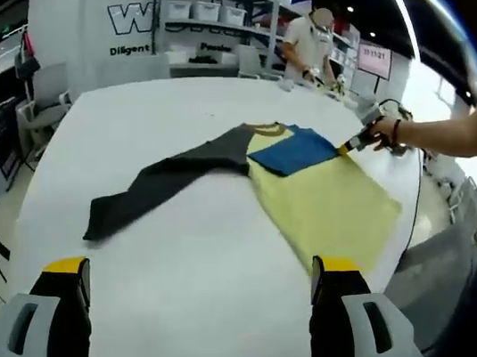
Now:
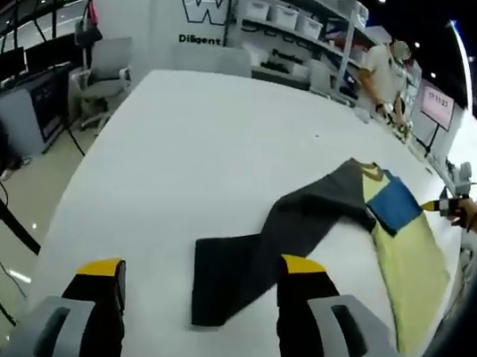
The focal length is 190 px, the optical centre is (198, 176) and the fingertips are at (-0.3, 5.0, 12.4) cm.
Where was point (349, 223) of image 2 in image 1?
[223, 172]
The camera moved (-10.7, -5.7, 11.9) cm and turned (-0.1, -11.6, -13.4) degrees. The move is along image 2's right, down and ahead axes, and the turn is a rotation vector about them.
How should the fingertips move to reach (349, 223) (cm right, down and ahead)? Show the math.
Match in image 1: (223, 172)
Lens distortion: too large to triangulate
Depth by eye ≈ 20.3 cm
Right of the camera ≈ 21.8 cm
Down from the camera ≈ 6.7 cm
Offset = (right, down, depth) - fingertips = (21.8, 6.7, 20.3) - (-0.3, 5.0, 12.4) = (22.1, 1.7, 7.9) cm
Between the fingers? no
